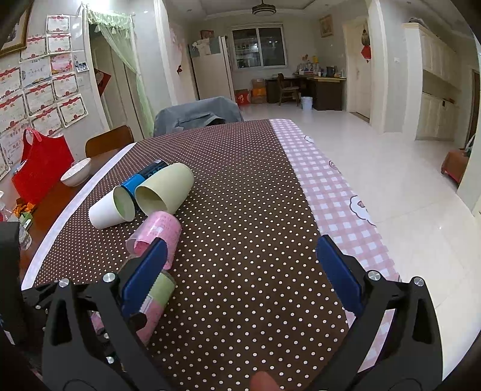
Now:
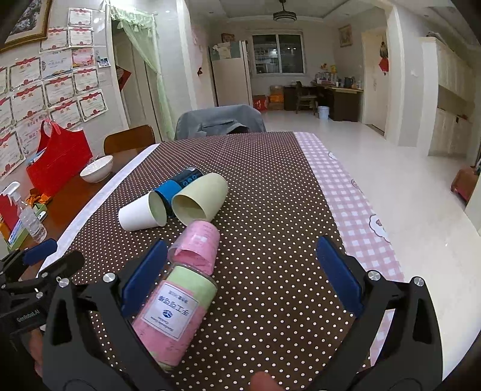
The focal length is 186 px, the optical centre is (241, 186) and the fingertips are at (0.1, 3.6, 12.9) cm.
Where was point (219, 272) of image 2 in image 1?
[181, 265]
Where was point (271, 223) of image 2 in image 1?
[237, 211]
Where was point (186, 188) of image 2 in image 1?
[147, 179]
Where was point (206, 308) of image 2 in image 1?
[162, 303]
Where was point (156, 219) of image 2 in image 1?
[122, 214]
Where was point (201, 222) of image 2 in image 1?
[160, 212]
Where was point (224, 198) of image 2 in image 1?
[190, 188]
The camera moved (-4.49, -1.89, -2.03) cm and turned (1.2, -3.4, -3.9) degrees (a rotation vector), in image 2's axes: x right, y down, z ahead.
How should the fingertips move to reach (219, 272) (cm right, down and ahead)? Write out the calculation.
Match in image 1: (181, 265)
Lens distortion: too large to triangulate
Depth by eye: about 26.0 cm
Right of the camera: about -3.3 cm
Down from the camera: about 13.1 cm
Offset = (right, down, depth) - fingertips = (-3.3, 13.1, 26.0) - (0.1, 3.6, 12.9) = (-3.4, 9.5, 13.1) cm
Is that point where the fingertips would close? no
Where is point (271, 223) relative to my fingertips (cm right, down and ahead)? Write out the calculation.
Match in image 1: (237, 211)
Lens distortion: small
Corrected for the turn = (237, 211) rotated by (-1.2, 3.4, 3.9) degrees = (246, 215)
Parallax in x = 246 - 271 = -25 px
Pixels from centre = 246 - 241 = 5 px
Depth = (focal length * move right - pixels from centre * move ahead) / parallax = (186 * (-4.49) - 5 * (-2.03)) / (-25) = (-835.14 - (-10.15)) / (-25) = -824.99 / (-25) = 33.0 cm
Right of the camera = (x - centre x) * depth / focal length = (271 - 241) * 33.0 / 186 = 5.3 cm
Down from the camera = (y - centre y) * depth / focal length = (223 - 186) * 33.0 / 186 = 6.6 cm
Offset = (right, down, depth) - fingertips = (5.3, 6.6, 33.0) - (0.1, 3.6, 12.9) = (5.2, 3.0, 20.1) cm
Is that point where the fingertips would close? no
